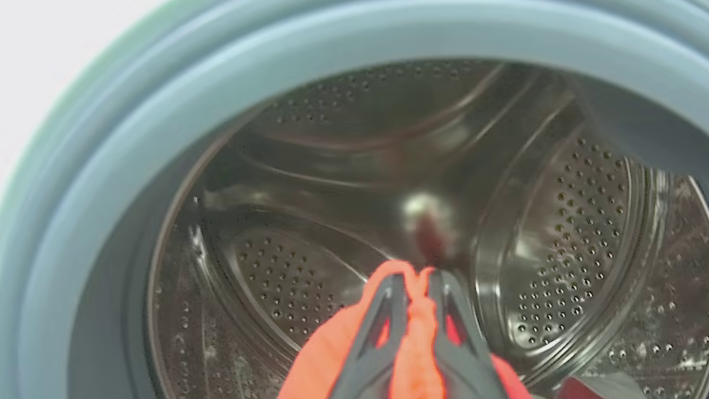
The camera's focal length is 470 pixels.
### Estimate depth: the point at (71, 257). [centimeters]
15.3 cm

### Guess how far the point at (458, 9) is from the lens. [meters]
0.114 m

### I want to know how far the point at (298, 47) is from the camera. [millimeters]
123 mm

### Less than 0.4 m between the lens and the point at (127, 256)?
yes

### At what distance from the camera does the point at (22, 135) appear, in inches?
5.7 in

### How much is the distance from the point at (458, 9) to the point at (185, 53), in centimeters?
7.2 cm

